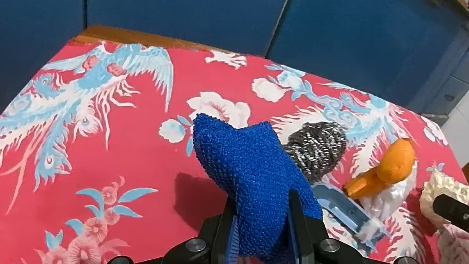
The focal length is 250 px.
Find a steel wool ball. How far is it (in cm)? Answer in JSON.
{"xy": [319, 148], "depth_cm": 18.2}
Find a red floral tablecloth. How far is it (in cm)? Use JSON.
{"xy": [99, 178], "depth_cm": 14.6}
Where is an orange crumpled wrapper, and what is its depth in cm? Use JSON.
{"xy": [390, 168], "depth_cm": 15.6}
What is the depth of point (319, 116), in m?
0.269
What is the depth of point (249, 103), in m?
0.248
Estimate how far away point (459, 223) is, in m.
0.152
